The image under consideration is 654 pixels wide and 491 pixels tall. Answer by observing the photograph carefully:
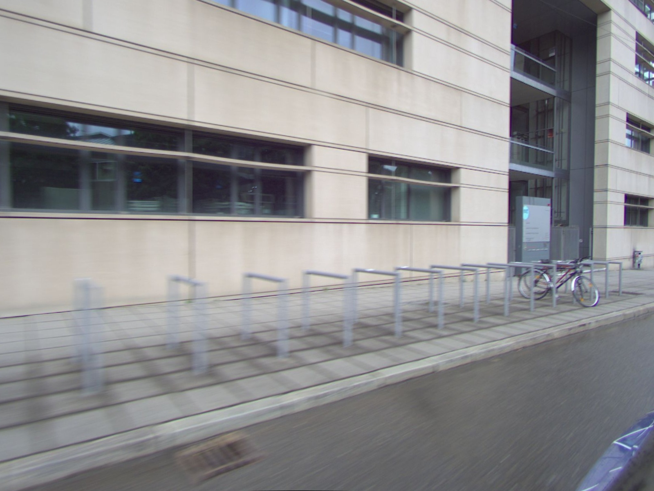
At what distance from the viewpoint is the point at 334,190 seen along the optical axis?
1011 cm

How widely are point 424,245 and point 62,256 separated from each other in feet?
30.8

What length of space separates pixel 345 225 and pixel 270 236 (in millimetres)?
2227

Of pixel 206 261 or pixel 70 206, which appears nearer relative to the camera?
pixel 70 206

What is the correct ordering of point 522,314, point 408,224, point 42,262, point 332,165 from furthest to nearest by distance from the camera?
point 408,224
point 332,165
point 522,314
point 42,262

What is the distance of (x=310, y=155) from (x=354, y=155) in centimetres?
132

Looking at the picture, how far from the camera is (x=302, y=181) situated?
10064 millimetres

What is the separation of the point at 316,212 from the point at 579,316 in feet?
18.6

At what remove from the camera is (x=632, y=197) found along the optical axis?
24486 mm

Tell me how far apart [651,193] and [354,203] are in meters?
23.4

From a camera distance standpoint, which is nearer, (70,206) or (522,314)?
(70,206)

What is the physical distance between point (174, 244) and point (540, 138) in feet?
81.9

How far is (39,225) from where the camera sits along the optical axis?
6.26 metres

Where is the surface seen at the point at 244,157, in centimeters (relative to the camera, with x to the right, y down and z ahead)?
(-188, -192, 906)

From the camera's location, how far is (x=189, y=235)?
25.7ft

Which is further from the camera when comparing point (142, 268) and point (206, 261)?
point (206, 261)

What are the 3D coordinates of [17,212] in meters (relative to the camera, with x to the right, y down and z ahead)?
(-4.86, -0.50, 6.07)

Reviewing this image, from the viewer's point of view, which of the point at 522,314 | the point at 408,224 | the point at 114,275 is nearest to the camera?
the point at 114,275

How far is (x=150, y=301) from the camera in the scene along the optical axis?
7355 mm

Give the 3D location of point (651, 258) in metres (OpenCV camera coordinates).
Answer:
(19.08, 0.72, 25.31)

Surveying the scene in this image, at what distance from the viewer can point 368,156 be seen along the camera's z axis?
11.4 metres

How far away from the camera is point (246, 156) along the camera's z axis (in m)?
9.12

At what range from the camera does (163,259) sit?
7545 millimetres
